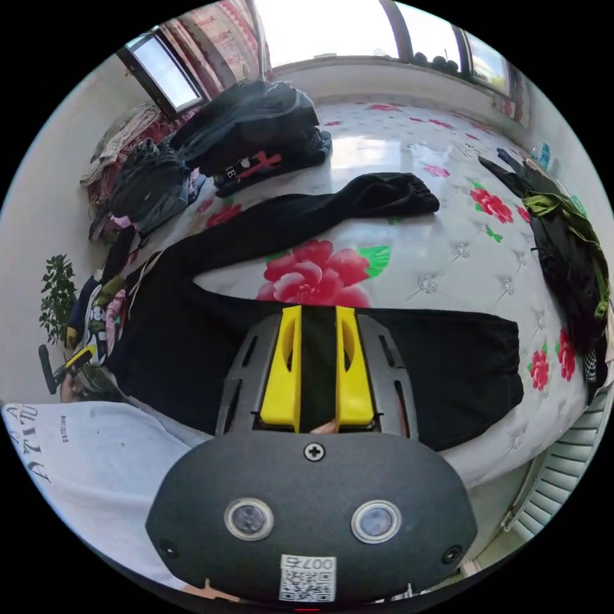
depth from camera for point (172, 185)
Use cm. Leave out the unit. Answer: 50.5
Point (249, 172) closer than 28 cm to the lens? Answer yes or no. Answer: No
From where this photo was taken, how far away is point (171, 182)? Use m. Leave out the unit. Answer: 0.491
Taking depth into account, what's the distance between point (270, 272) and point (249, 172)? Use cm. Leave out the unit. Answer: 39.7
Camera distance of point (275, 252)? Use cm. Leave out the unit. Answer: 37.4
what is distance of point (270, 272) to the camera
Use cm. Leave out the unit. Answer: 36.1
